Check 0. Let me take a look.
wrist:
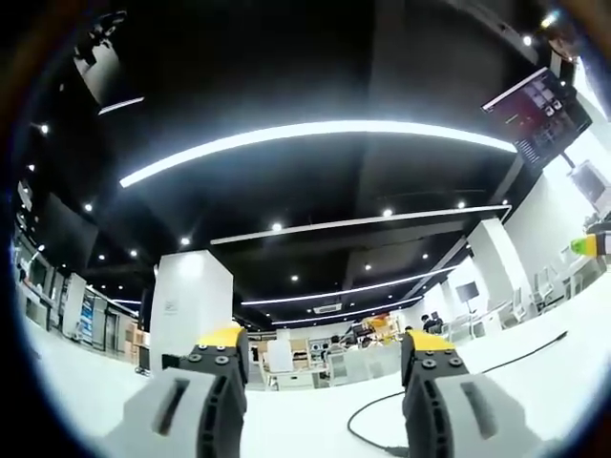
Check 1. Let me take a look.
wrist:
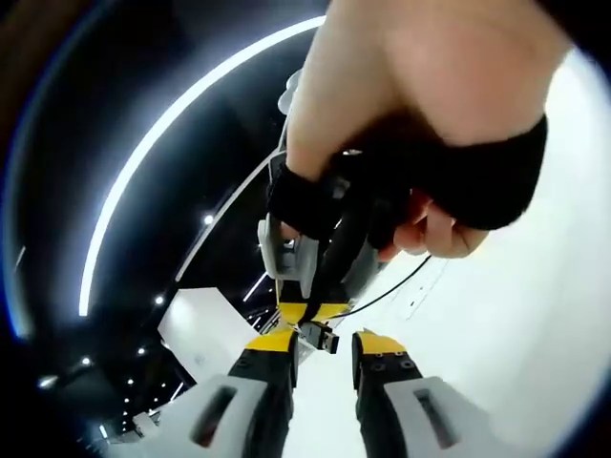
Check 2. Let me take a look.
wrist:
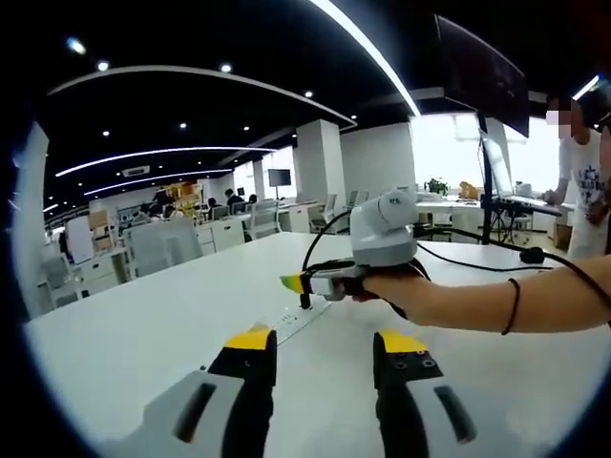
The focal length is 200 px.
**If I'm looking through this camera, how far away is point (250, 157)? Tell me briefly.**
It's about 18.2 ft away.

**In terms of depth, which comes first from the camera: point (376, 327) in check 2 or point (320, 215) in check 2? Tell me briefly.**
Point (376, 327) in check 2, I think.

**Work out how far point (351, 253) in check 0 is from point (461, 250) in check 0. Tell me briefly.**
~12.2 ft

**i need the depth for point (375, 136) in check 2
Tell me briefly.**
The camera is 15.0 ft from point (375, 136) in check 2.

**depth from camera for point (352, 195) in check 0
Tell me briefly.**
It's 9.8 ft away.

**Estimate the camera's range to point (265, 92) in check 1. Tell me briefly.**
It's roughly 6.8 ft from the lens.

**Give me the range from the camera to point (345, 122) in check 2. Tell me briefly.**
Point (345, 122) in check 2 sits about 14.8 ft away.

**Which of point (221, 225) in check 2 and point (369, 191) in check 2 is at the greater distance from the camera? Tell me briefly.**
My answer is point (369, 191) in check 2.

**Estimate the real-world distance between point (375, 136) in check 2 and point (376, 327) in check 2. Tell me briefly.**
Somewhere around 17.1 ft.

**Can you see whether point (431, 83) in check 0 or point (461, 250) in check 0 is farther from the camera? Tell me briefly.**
Point (461, 250) in check 0 is farther.

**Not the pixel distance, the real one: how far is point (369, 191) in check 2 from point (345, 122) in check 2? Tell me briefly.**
Around 6.2 ft, point to point.

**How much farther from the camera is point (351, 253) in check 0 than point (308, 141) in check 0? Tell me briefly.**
Point (351, 253) in check 0 sits 6.5 ft further back.

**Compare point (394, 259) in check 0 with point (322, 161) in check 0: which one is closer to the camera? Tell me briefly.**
Point (322, 161) in check 0, by the look of it.

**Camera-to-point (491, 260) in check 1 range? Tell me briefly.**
Roughly 0.6 ft from the viewpoint.

